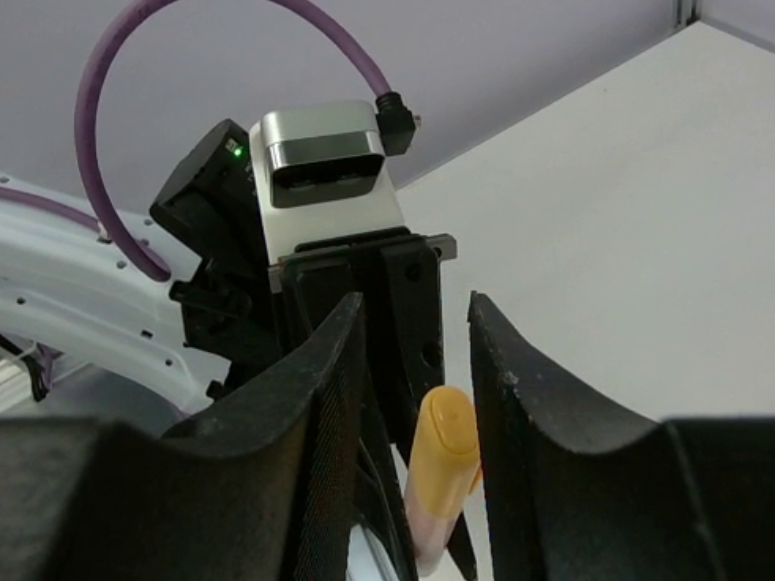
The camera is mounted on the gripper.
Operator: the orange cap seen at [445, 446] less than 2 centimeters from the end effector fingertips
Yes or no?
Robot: No
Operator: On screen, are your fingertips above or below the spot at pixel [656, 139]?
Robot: Below
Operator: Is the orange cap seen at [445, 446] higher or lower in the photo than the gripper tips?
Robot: Lower
